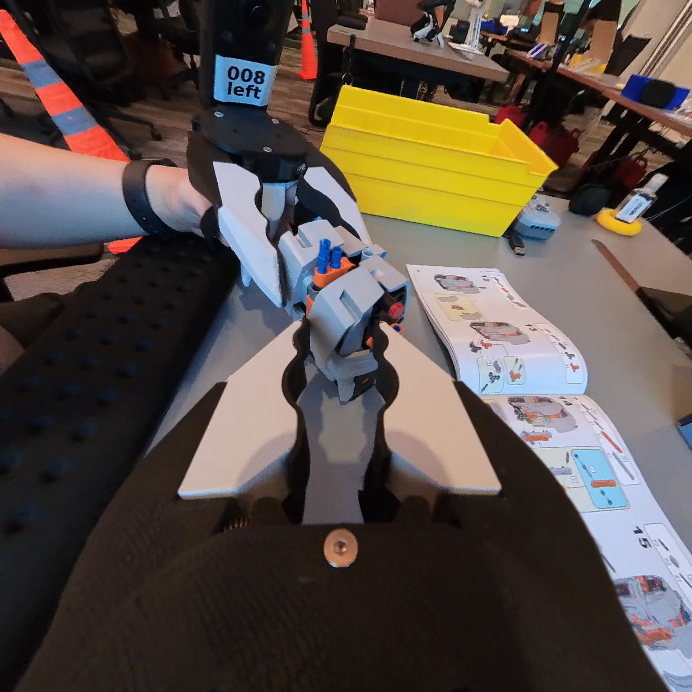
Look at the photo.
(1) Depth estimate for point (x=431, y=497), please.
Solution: 6 cm
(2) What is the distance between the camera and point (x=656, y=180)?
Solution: 46 cm
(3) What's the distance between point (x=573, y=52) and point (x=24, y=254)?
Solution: 454 cm
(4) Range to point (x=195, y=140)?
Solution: 18 cm
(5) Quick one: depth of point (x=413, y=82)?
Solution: 128 cm
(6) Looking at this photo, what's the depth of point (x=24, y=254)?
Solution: 38 cm
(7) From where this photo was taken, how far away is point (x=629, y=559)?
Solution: 18 cm
